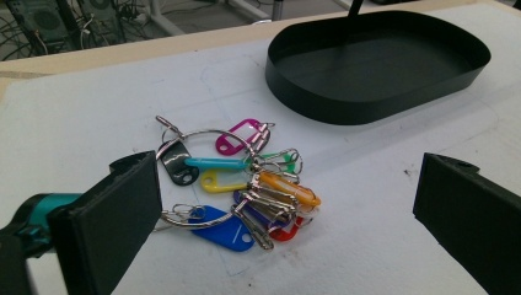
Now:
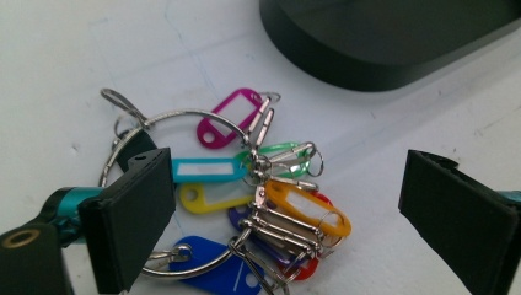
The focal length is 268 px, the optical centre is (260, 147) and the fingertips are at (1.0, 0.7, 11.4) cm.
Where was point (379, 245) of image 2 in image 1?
[348, 225]
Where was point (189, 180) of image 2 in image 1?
[208, 166]
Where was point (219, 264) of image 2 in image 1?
[222, 222]
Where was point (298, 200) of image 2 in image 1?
[282, 183]
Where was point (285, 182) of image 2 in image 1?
[274, 173]
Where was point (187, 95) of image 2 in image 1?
[211, 123]
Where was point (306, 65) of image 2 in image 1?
[297, 108]
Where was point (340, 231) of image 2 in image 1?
[312, 202]
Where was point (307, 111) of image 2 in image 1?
[296, 134]
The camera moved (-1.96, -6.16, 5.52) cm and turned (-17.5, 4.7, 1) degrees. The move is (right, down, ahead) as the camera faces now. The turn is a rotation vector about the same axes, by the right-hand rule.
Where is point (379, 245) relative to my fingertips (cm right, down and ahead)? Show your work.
Same point in image 1: (348, 225)
Lens distortion: small
Without the rotation = (348, 225) rotated by (17.5, -4.7, -1) degrees = (322, 139)
Shift in y = 139 - 245 = -106 px
Pixels from centre = 139 - 147 = -8 px
Depth = (focal length * move down - pixels from centre * move ahead) / shift = (268 * (-6.16) - (-8) * 5.52) / (-106) = (-1650.88 - (-44.16)) / (-106) = -1606.72 / (-106) = 15.2 cm
Right of the camera = (x - centre x) * depth / focal length = (379 - 260) * 15.2 / 268 = 6.7 cm
Down from the camera = (y - centre y) * depth / focal length = (245 - 147) * 15.2 / 268 = 5.6 cm
Offset = (right, down, depth) - fingertips = (6.7, 5.6, 15.2) - (1.0, 0.7, 11.4) = (5.7, 4.9, 3.8) cm
Would the fingertips close on that exact spot? no
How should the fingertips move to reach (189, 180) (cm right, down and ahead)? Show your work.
Same point in image 1: (208, 166)
Lens distortion: small
Without the rotation = (208, 166) rotated by (17.5, -4.7, -1) degrees = (183, 84)
Shift in y = 84 - 180 = -96 px
Pixels from centre = 84 - 147 = -63 px
Depth = (focal length * move down - pixels from centre * move ahead) / shift = (268 * (-6.16) - (-63) * 5.52) / (-96) = (-1650.88 - (-347.76)) / (-96) = -1303.12 / (-96) = 13.6 cm
Right of the camera = (x - centre x) * depth / focal length = (189 - 260) * 13.6 / 268 = -3.6 cm
Down from the camera = (y - centre y) * depth / focal length = (180 - 147) * 13.6 / 268 = 1.7 cm
Offset = (right, down, depth) - fingertips = (-3.6, 1.7, 13.6) - (1.0, 0.7, 11.4) = (-4.6, 1.0, 2.2) cm
Would the fingertips close on that exact spot? no
